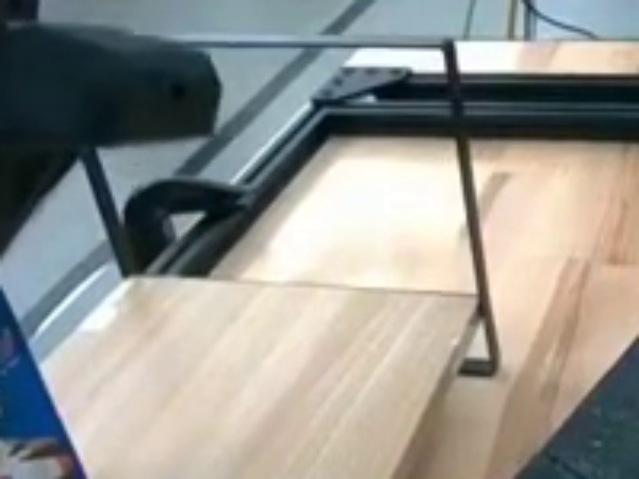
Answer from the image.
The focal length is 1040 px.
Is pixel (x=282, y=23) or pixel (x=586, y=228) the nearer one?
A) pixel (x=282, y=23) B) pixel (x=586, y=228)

B

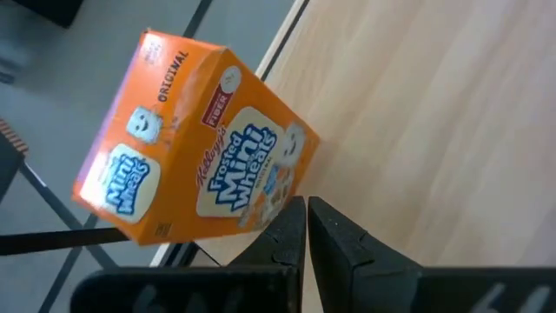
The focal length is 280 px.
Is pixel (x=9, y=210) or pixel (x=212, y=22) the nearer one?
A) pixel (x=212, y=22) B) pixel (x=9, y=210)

A

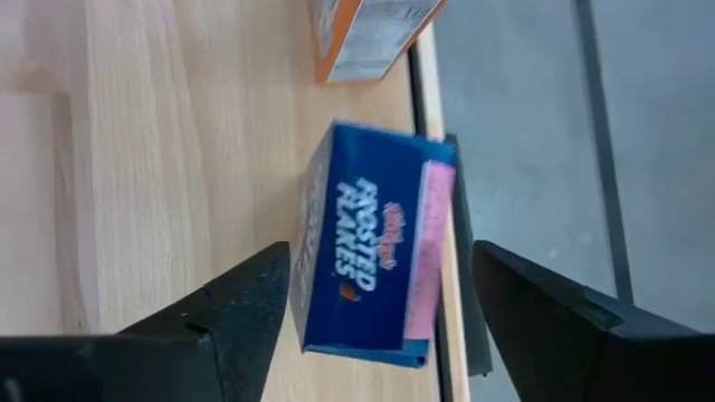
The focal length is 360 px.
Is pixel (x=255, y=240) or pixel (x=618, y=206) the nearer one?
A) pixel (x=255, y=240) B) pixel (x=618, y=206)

A

